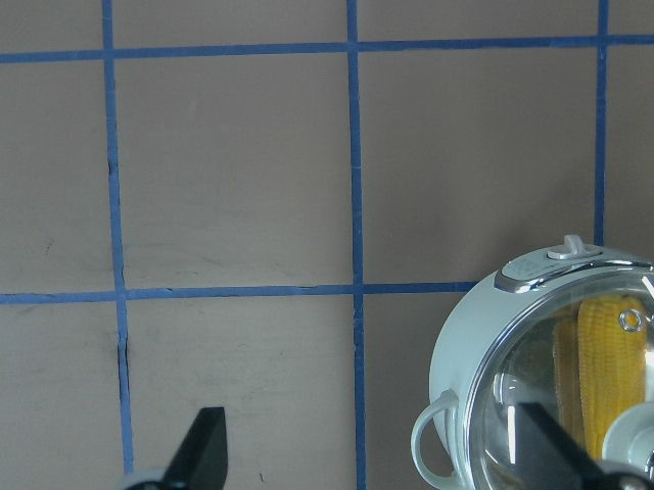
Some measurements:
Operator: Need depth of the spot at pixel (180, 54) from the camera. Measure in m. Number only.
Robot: 0.46
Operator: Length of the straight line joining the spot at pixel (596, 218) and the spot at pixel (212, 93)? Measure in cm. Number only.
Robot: 40
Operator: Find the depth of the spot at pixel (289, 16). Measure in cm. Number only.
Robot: 46
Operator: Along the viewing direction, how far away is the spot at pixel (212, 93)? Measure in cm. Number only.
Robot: 46
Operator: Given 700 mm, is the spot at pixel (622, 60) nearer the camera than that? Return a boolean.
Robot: True
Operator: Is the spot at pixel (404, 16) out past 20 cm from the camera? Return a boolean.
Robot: True
